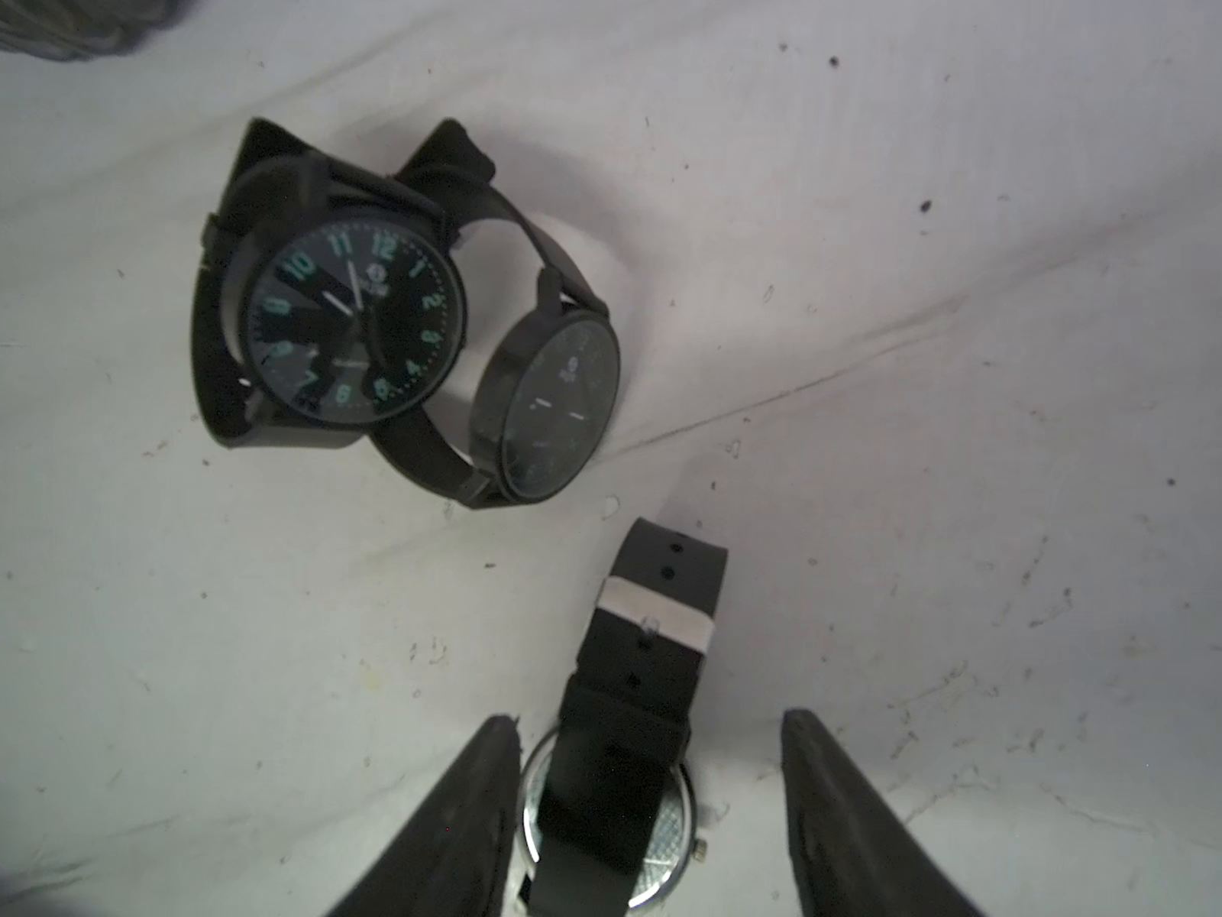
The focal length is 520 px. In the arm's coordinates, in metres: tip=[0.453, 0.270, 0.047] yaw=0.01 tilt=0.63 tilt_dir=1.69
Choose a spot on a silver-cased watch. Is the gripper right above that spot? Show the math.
Silver-cased watch: at (636, 651)
Where the gripper would land: (647, 741)
Gap right in the image ≈ -0.002 m
Gap up in the image ≈ 0.016 m
Image right, in the arm's axes = (cos(yaw), sin(yaw)) = (cos(0.01), sin(0.01)) = (1.000, 0.010)
Image up, in the arm's axes = (-sin(yaw), cos(yaw)) = (-0.010, 1.000)
Move = gap right * image right + gap up * image up = -0.002 * (1.000, 0.010) + 0.016 * (-0.010, 1.000) = (-0.002, 0.016) m
Goal = tip + move = (0.453, 0.270) + (-0.002, 0.016) = (0.451, 0.286) m
Distance to move = sqrt((-0.002)^2 + 0.016^2) = 0.016 m
Lined up (within 0.02 m)? 0.016 < 0.02, so yes
